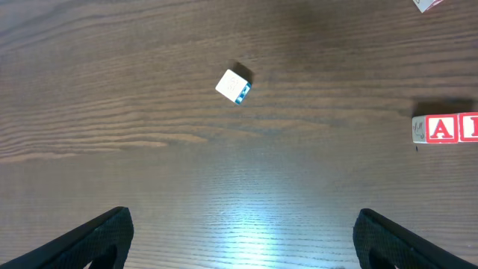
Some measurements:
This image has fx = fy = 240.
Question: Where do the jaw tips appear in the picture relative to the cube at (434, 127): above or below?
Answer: Below

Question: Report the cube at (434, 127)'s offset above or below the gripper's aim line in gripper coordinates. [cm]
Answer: Down 3.0 cm

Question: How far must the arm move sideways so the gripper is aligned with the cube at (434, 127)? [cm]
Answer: Right 20.2 cm

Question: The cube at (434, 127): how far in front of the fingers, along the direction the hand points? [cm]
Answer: 15.8 cm

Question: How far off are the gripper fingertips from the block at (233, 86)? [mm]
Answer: 222 mm

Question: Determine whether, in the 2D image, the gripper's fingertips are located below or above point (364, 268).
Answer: Above

